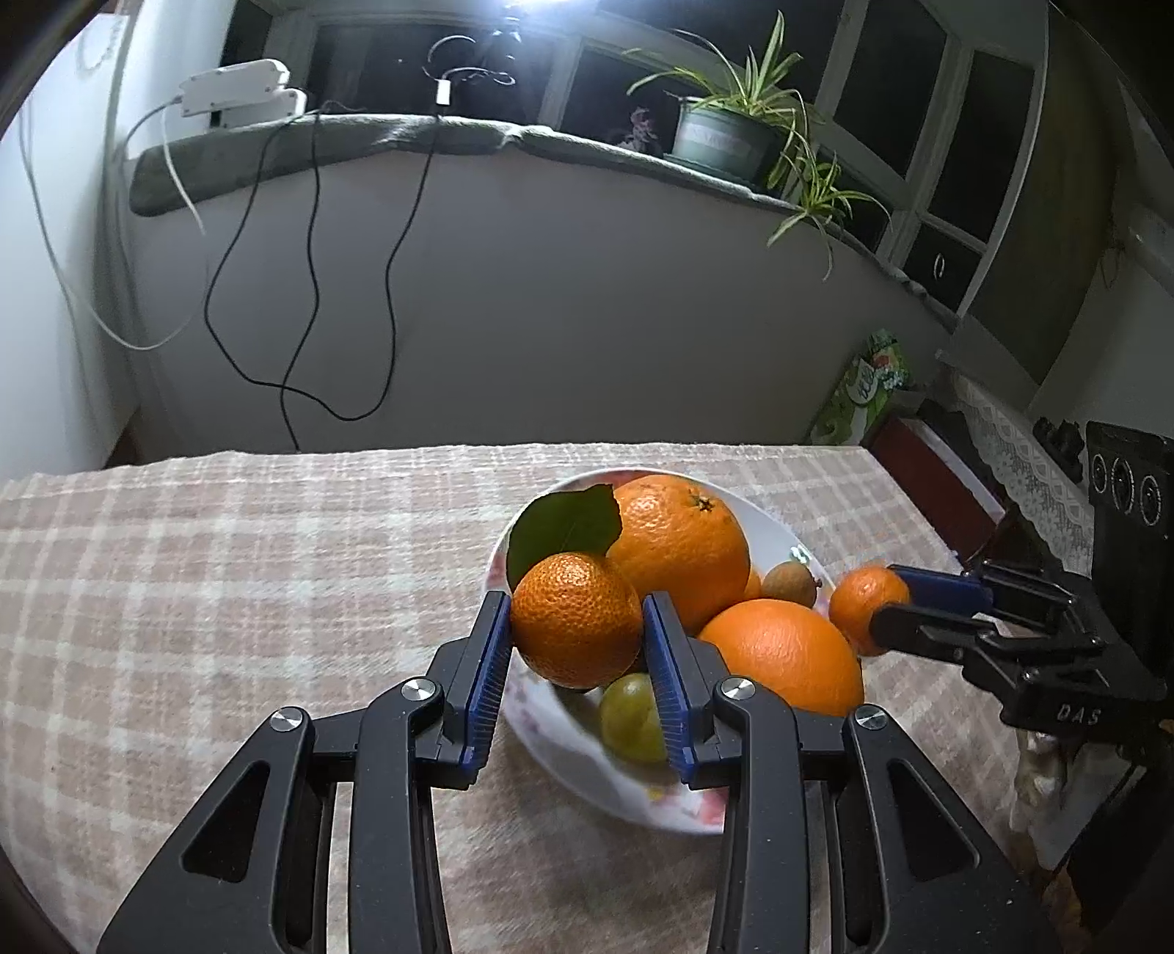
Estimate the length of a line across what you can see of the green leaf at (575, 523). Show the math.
Actual span ≈ 3.3 cm
Endpoints: (508, 550), (618, 507)
Apparent span = √((618 - 508)² + (550 - 507)²) = 118 px
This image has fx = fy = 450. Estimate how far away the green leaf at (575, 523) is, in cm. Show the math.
Depth = focal length × actual span / apparent span = 450 × 3.3 / 118 = 12.6 cm
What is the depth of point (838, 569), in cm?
27.0
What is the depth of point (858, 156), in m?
1.101
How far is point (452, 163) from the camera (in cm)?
35.0
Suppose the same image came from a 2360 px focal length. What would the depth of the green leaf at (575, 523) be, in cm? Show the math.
Depth = focal length × actual span / apparent span = 2360 × 3.3 / 118 = 66.0 cm
